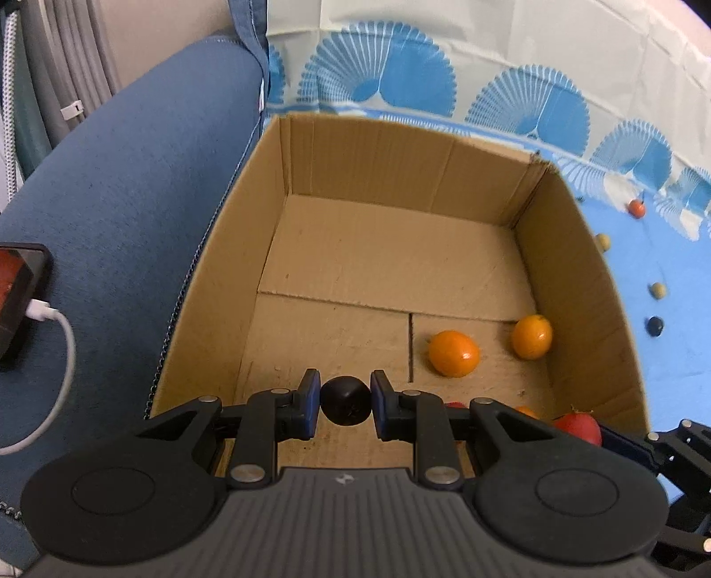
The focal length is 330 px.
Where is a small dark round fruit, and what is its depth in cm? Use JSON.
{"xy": [345, 401], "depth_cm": 13.2}
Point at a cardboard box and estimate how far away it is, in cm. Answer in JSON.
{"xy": [573, 285], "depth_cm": 23.7}
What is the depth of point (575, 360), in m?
0.221
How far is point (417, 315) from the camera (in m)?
0.283
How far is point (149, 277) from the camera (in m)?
0.207
